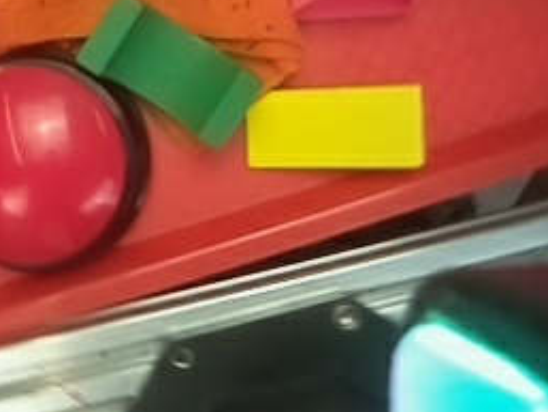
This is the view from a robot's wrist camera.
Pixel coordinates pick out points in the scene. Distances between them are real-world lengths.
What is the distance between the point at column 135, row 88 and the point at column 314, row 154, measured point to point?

About 2.9 inches.

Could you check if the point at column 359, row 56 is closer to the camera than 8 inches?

No.

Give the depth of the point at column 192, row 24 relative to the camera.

About 10.3 inches.

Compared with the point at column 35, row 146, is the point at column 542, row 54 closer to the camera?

No.

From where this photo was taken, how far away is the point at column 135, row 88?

About 10.1 inches.

